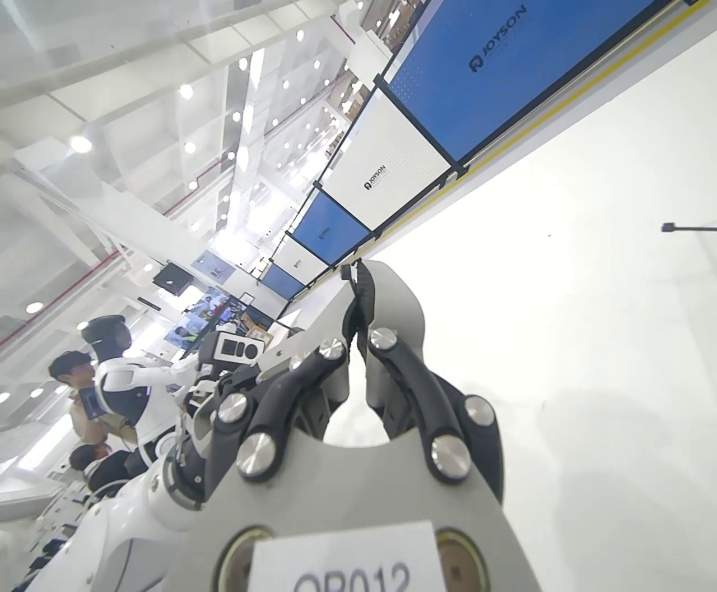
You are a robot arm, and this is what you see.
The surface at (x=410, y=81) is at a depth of 2.00m.
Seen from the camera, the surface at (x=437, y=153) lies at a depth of 2.35m.
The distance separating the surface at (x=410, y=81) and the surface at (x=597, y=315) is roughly 2.45m.
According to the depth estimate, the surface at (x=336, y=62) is 6.67m from the camera.
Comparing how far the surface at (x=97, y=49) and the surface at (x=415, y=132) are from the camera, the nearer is the surface at (x=415, y=132).
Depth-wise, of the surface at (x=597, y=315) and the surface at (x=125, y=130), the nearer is the surface at (x=597, y=315).
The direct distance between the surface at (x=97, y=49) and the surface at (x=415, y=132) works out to 5.71m.
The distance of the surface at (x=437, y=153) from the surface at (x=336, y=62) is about 6.49m.
